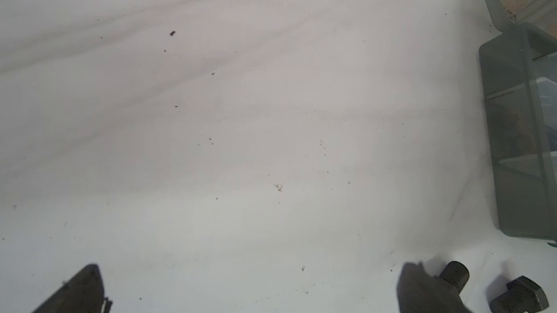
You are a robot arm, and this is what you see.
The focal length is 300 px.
Q1. what in-plane offset gets the end effector aligned with the black screw at (522,298) in the wrist cam view
A1. I'd say 21.9cm right and 14.7cm down.

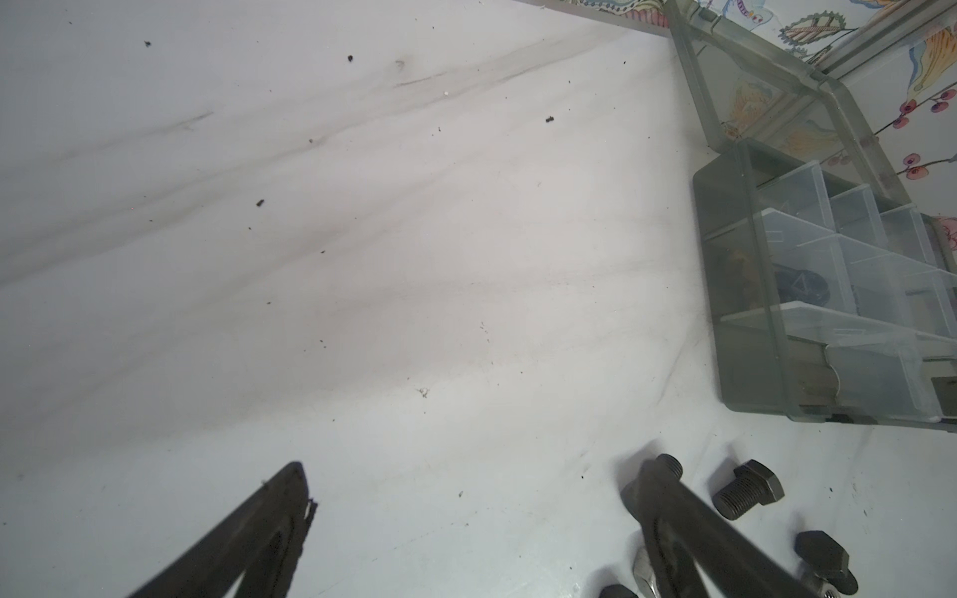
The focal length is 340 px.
Q2. what in-plane offset gets the end effector aligned with the black screw at (755,487) in the wrist cam view
A2. I'd say 18.4cm right and 11.7cm down.

